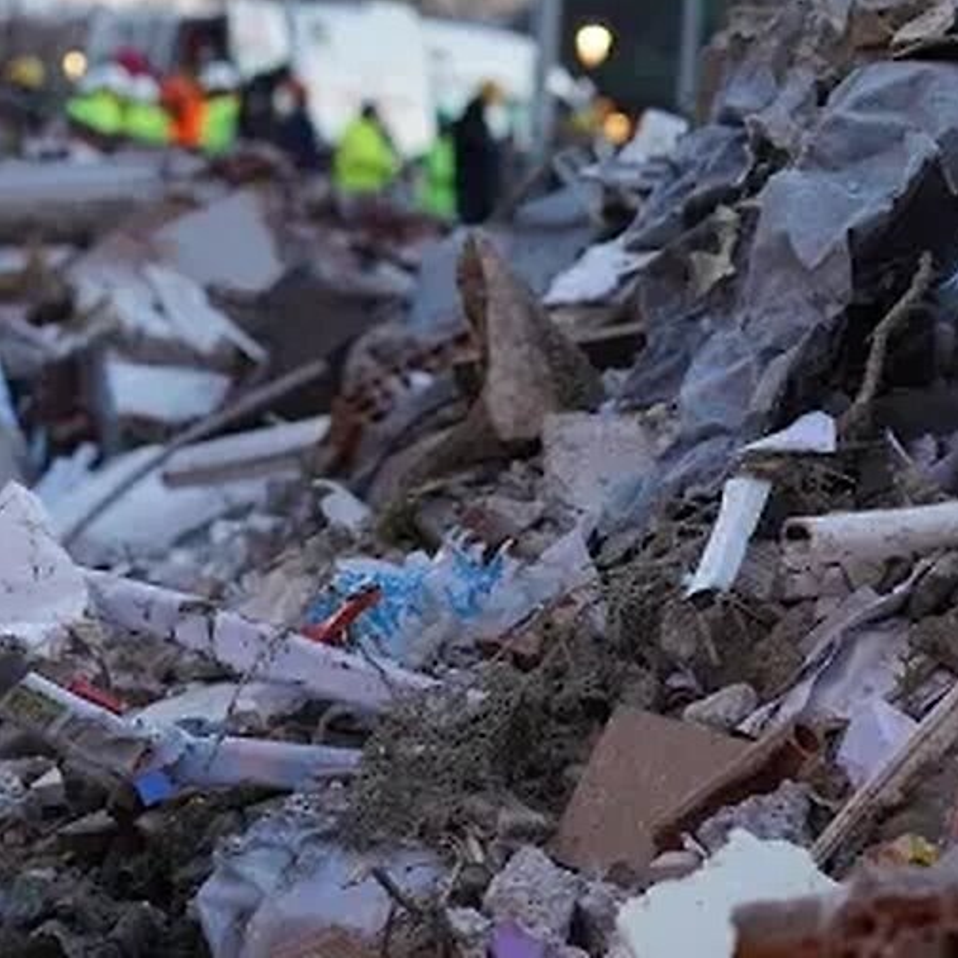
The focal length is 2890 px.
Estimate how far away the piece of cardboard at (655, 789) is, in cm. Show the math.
Edge pixels: (676, 717), (603, 873)
True size ~ 26.0 cm
Size in pixels = sqrt((676 - 603)**2 + (873 - 717)**2) = 172 px
Distance from the camera = focal length * true size / size in pixels = 2890 * 26.0 / 172 = 436.9 cm
